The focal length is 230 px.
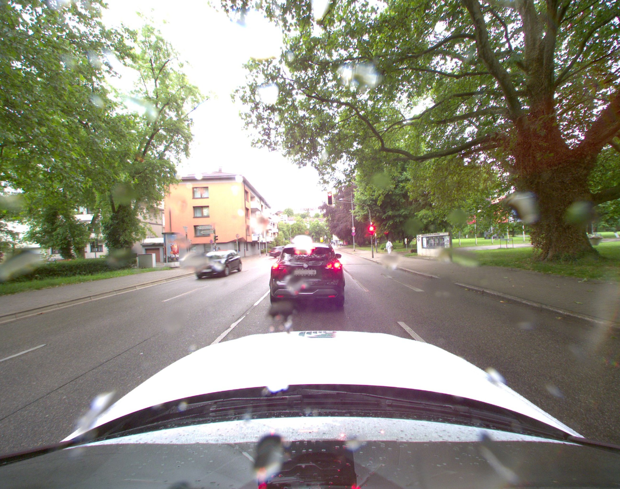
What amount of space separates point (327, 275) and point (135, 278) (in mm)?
12594

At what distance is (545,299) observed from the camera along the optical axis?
5411 mm

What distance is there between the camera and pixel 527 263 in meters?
9.71

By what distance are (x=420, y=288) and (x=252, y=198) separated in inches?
1591

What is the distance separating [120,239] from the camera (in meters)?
17.1

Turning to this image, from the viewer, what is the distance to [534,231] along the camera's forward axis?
9.91 meters

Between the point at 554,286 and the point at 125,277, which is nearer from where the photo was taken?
the point at 554,286

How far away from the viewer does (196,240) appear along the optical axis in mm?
33664

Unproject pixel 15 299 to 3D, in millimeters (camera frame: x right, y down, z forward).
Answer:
(-10013, 1858, 7781)

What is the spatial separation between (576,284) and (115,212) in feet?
78.8

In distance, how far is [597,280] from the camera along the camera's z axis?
21.5 feet

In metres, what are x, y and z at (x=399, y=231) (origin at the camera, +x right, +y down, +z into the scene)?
(13.58, -1.84, 36.91)

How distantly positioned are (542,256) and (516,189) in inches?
125

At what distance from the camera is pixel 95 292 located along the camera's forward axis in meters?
8.88

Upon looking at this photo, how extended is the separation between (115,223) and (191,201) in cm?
1813

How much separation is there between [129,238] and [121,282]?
7.74 meters

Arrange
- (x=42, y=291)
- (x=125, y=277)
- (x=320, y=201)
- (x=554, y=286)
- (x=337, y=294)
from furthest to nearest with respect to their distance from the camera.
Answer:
1. (x=320, y=201)
2. (x=125, y=277)
3. (x=42, y=291)
4. (x=554, y=286)
5. (x=337, y=294)

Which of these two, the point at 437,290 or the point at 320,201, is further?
the point at 320,201

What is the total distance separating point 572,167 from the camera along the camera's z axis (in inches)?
357

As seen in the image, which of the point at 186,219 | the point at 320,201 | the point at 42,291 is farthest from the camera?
the point at 320,201

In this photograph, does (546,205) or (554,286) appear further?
(546,205)

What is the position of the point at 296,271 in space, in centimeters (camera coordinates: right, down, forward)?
(-40, 63, 526)

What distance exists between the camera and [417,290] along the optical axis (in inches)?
294
